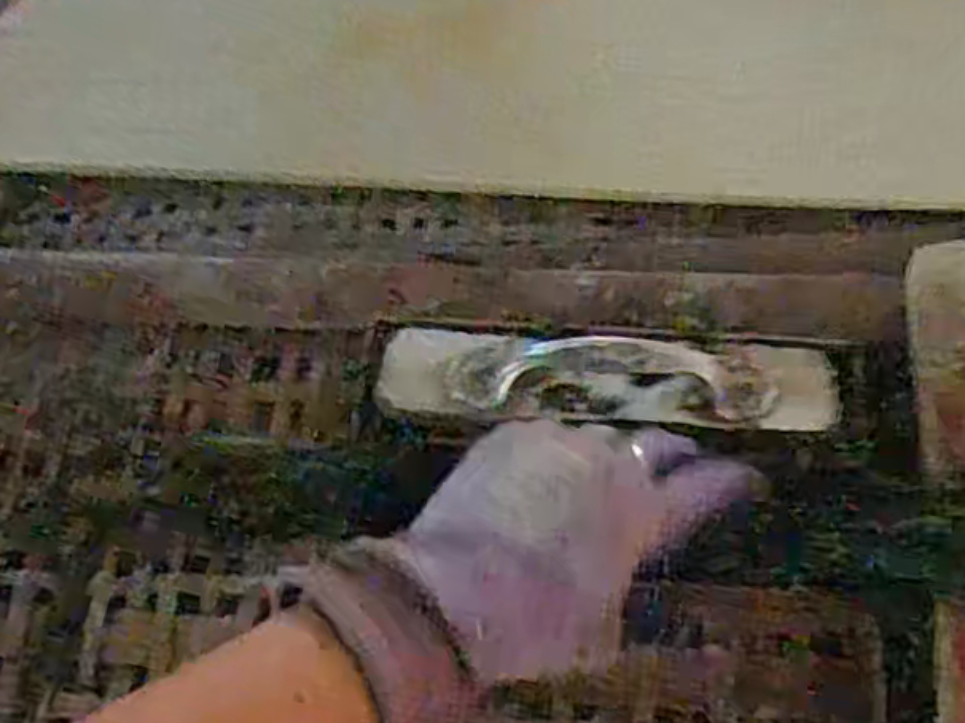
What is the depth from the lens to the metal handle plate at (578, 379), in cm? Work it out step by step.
Edge pixels: (379, 371), (839, 391)
Real size across the line of sight ≈ 20.9 cm
Apparent size = √((839 − 379)² + (391 − 371)²) = 460 px
Focal length ≈ 1010 px
Depth = focal length × real size / apparent size = 1010 × 20.9 / 460 = 45.9 cm
